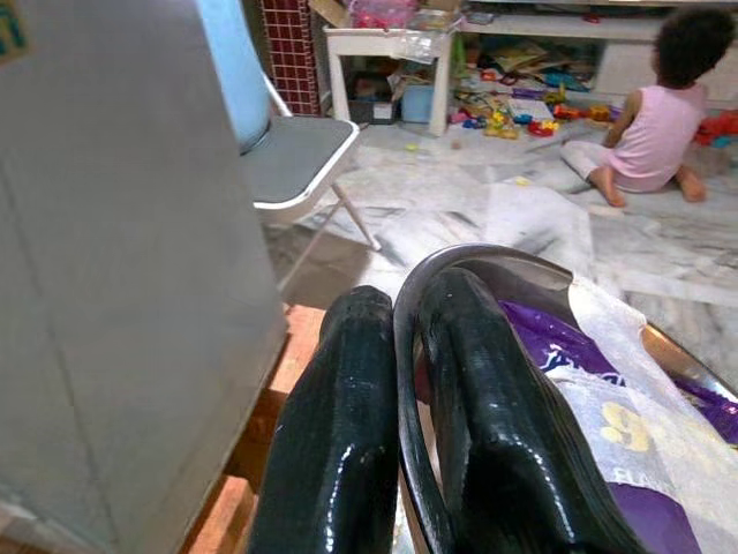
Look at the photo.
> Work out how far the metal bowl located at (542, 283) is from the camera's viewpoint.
16 cm
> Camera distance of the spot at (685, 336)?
110 cm
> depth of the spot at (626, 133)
146 cm
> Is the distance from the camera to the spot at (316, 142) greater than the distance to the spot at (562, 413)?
Yep
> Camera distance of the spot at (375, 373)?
7 cm
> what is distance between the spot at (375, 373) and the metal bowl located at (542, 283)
11 cm
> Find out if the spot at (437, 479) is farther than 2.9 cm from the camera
Yep
